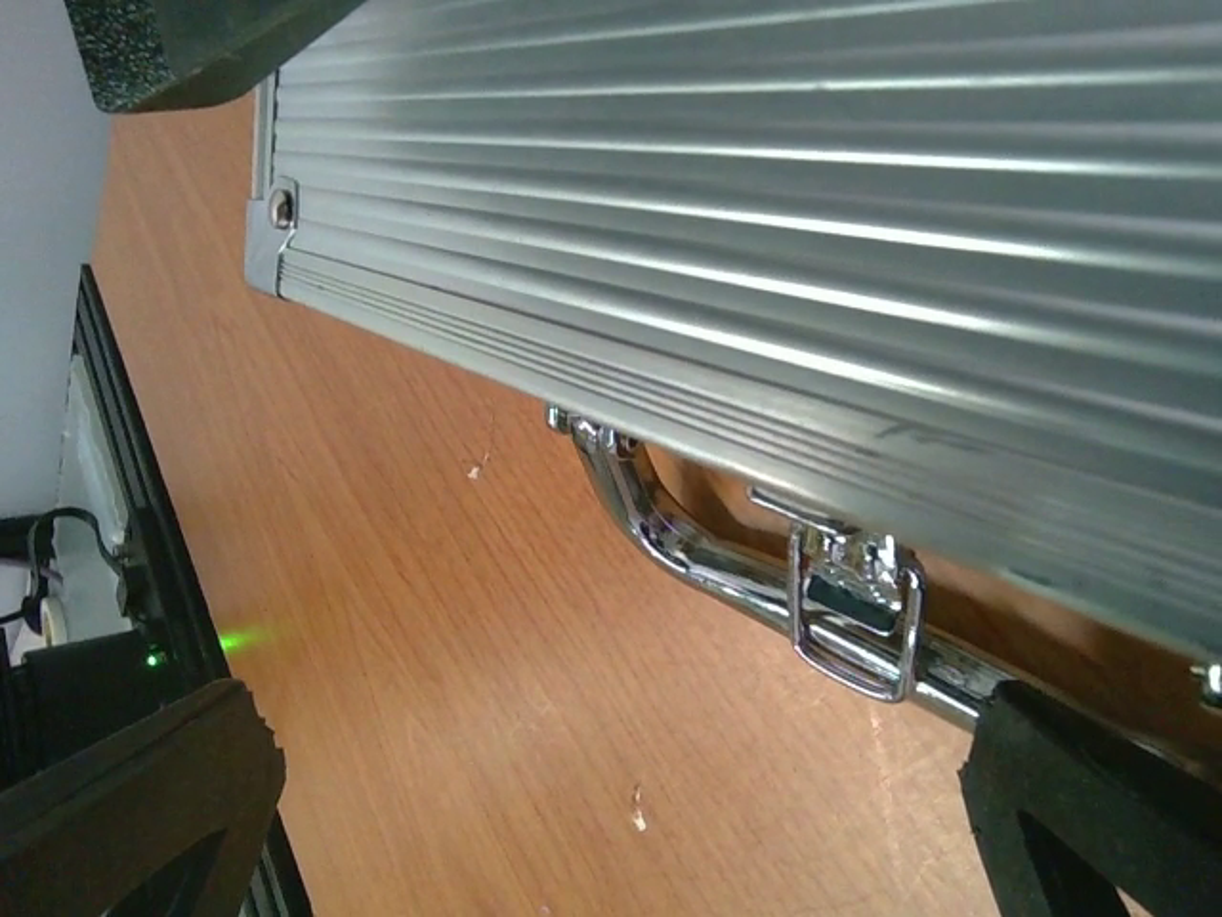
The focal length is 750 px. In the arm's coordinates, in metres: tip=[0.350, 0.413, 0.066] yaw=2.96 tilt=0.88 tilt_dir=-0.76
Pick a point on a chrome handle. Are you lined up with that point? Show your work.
Chrome handle: at (659, 535)
Spot straight below the gripper: (785, 664)
Gap right in the picture ≈ -0.026 m
Gap up in the picture ≈ 0.019 m
Picture right, in the arm's axes = (cos(yaw), sin(yaw)) = (cos(2.96), sin(2.96)) = (-0.984, 0.181)
Picture up, in the arm's axes = (-sin(yaw), cos(yaw)) = (-0.181, -0.984)
Move = gap right × picture right + gap up × picture up = -0.026 × (-0.984, 0.181) + 0.019 × (-0.181, -0.984) = (0.022, -0.023) m
New position = tip + move = (0.350, 0.413) + (0.022, -0.023) = (0.372, 0.390) m
Length of the move = √(0.022² + (-0.023)²) = 0.032 m
Lined up (within 0.02 m)? 0.032 ≥ 0.02, so no
